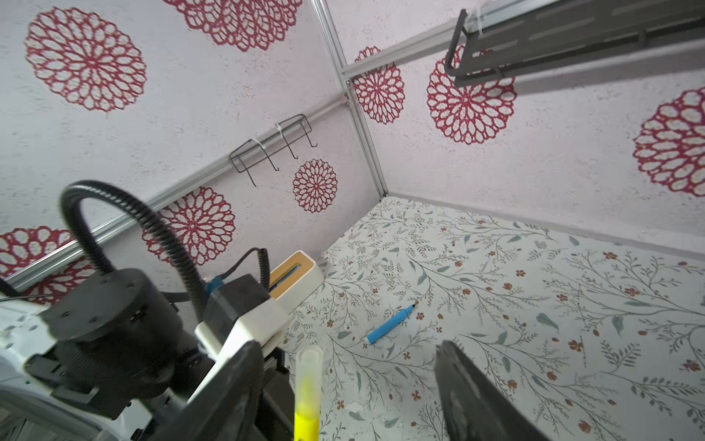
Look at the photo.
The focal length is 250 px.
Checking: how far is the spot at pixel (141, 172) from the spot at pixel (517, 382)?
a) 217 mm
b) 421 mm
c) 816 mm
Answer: c
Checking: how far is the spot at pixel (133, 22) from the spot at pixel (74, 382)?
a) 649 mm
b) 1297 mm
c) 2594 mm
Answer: a
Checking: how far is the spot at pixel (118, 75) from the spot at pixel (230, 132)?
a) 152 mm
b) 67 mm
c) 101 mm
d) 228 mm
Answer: d
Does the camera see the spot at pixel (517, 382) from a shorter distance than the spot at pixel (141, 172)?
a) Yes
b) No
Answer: a
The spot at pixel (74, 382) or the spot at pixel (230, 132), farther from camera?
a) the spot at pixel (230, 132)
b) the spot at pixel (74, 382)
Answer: a
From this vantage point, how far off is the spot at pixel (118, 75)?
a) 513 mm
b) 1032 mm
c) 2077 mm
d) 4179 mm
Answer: a
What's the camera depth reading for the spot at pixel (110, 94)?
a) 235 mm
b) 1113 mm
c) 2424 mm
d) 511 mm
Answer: d
